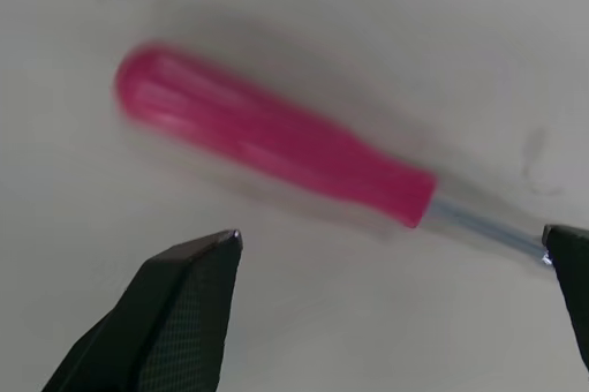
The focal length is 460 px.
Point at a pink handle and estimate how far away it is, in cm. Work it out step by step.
Position in the image: (190, 99)
Opposite edges: (119, 69), (430, 197)
Size in the image = √((430 − 119)² + (197 − 69)²) = 336 px
Physical size ≈ 8.9 cm
Distance = focal length × physical size / size in the image = 460 × 8.9 / 336 = 12.2 cm
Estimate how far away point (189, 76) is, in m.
0.112
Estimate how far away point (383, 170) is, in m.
0.129
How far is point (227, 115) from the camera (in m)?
0.114
